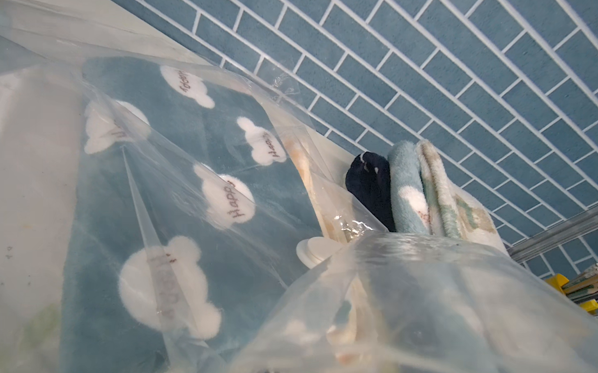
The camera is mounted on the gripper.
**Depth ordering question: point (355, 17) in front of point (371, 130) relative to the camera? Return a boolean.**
true

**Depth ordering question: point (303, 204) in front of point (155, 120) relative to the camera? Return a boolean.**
false

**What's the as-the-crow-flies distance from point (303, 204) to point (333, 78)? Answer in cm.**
about 33.1 centimeters

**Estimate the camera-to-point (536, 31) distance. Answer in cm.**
about 49.5 centimeters

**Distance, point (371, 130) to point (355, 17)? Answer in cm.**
about 19.3 centimeters

